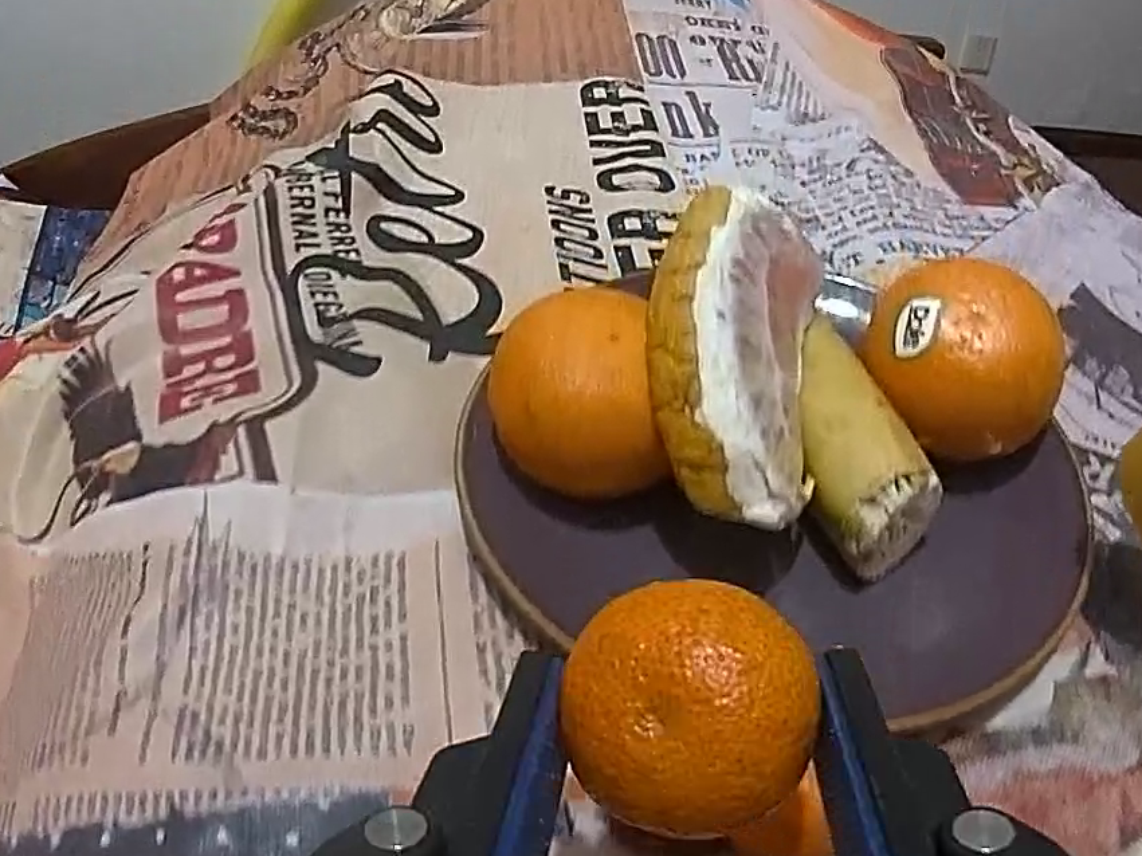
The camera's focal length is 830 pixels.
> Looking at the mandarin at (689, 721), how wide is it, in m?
0.035 m
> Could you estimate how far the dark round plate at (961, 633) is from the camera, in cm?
21.4 cm
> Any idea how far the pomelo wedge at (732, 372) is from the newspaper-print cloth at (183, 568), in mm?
159 mm
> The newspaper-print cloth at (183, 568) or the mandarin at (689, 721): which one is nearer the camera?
the mandarin
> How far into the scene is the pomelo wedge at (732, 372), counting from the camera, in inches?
8.1 in
